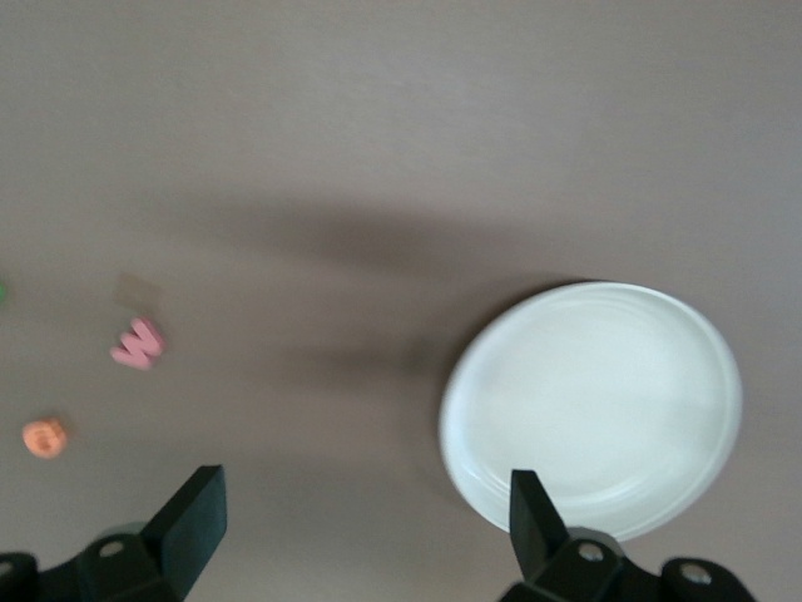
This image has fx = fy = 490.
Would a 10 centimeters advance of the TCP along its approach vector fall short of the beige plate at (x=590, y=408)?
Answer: yes
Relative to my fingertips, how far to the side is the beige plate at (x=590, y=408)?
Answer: 5.7 inches to the right
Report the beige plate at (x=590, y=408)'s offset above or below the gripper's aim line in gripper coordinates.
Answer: 1.4 inches down
